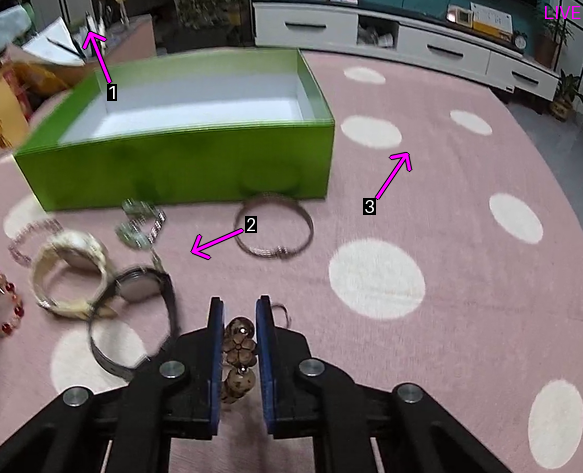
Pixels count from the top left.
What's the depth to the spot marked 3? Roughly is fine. around 33 centimeters
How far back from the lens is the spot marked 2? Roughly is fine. around 23 centimeters
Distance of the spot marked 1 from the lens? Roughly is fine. around 41 centimeters
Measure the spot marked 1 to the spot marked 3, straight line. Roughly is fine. around 56 centimeters
